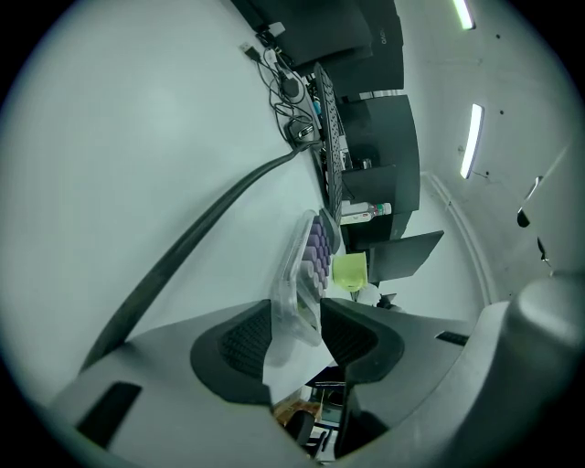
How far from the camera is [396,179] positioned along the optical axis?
42.9 centimetres

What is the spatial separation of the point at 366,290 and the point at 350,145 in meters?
1.103

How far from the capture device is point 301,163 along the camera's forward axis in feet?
0.754

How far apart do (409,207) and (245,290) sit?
0.889 meters

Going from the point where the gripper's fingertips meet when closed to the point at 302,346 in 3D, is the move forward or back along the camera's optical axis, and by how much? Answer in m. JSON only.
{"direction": "forward", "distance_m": 0.039}

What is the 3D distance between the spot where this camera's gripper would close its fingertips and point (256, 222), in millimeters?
73

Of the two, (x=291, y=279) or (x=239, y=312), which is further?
(x=291, y=279)

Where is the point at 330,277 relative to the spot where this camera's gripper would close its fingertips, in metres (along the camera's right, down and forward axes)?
(0.080, 0.057, 0.209)

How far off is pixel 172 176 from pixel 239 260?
6.7 cm

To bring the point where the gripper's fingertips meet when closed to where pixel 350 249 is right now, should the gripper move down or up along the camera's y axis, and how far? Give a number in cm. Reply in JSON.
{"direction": "down", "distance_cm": 4.9}

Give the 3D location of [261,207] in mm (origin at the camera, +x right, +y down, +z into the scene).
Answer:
(-29, -22, 122)

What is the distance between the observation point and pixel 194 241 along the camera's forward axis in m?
0.049

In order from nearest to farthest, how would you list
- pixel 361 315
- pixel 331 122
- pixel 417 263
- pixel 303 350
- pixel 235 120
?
pixel 361 315
pixel 235 120
pixel 303 350
pixel 331 122
pixel 417 263

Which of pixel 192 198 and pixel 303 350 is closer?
pixel 192 198

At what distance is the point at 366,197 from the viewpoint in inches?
20.42

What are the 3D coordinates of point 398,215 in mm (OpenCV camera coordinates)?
(626, -101, 717)

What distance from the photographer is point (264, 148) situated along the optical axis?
13.5cm

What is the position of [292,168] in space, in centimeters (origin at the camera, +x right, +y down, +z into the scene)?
(-0.2, -9.4, 19.3)

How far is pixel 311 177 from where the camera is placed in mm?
275

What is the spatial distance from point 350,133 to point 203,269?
720mm

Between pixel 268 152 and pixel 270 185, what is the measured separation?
0.041 m

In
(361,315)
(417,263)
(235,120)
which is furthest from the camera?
(417,263)

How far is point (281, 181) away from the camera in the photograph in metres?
0.160

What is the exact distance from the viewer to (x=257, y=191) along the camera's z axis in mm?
118

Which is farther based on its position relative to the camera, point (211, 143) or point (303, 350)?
point (303, 350)

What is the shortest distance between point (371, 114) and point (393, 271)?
0.815 m

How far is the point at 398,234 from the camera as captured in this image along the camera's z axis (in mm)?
903
